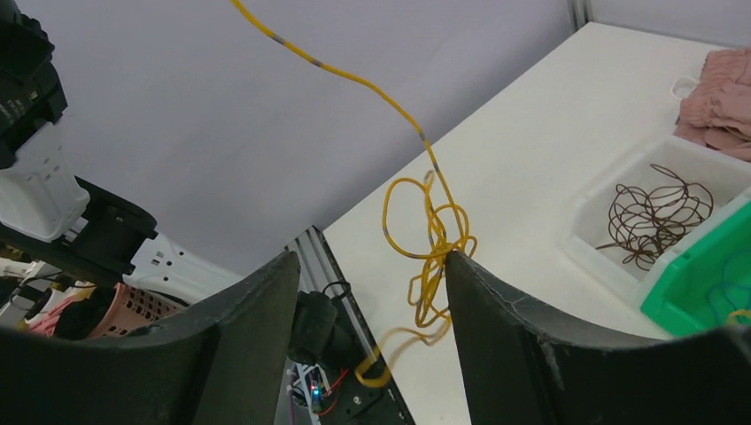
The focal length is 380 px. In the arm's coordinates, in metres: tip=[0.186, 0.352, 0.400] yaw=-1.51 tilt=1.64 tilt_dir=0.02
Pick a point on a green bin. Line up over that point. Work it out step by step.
Green bin: pixel (700, 283)
Going straight down, the gripper lands: below the image
Offset right in the image ≈ 0.200 m
Offset up in the image ≈ 0.137 m
Image right, in the arm's axes = (cos(yaw), sin(yaw)) = (cos(-1.51), sin(-1.51)) = (0.061, -0.998)
Image up, in the arm's axes = (-sin(yaw), cos(yaw)) = (0.998, 0.061)
Move = offset right × image right + offset up × image up = 0.200 × (0.061, -0.998) + 0.137 × (0.998, 0.061) = (0.149, -0.191) m
New position = tip + move = (0.186, 0.352) + (0.149, -0.191) = (0.335, 0.161) m
Length of the move = √(0.149² + (-0.191)²) = 0.242 m
Already lined up (within 0.02 m)? 0.242 ≥ 0.02, so no
